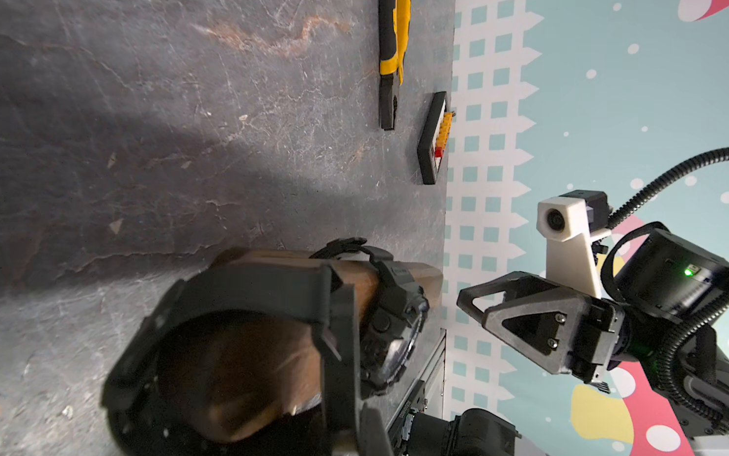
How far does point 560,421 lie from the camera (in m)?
0.69

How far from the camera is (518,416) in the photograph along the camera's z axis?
2.370 feet

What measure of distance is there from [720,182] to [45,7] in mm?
836

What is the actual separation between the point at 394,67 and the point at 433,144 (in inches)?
7.04

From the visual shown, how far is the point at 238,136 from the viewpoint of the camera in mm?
185

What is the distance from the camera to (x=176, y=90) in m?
0.15

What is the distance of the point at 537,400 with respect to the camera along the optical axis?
0.70 metres

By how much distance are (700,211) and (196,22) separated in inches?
30.70

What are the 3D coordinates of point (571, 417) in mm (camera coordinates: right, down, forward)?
(419, 363, 679)

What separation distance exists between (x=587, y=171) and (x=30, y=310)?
777 mm

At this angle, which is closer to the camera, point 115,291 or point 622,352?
point 115,291

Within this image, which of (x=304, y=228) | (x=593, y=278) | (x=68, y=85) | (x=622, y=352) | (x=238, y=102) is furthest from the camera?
(x=622, y=352)

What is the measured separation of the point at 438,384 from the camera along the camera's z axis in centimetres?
73.0

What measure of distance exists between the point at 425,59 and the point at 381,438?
53.4cm

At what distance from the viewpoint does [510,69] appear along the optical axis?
0.70m

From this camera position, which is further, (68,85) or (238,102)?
(238,102)

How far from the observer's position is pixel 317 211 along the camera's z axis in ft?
0.86

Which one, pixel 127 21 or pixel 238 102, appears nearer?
pixel 127 21

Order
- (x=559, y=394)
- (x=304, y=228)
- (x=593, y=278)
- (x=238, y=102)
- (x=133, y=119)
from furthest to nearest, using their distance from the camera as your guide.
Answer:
1. (x=559, y=394)
2. (x=593, y=278)
3. (x=304, y=228)
4. (x=238, y=102)
5. (x=133, y=119)

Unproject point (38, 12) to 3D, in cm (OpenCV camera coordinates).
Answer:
(-10.8, -6.6, 10.5)

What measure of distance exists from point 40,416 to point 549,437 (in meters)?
0.85

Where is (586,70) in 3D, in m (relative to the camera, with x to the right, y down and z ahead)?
(0.406, -0.270, 0.650)

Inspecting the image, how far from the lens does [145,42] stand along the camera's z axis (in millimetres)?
137
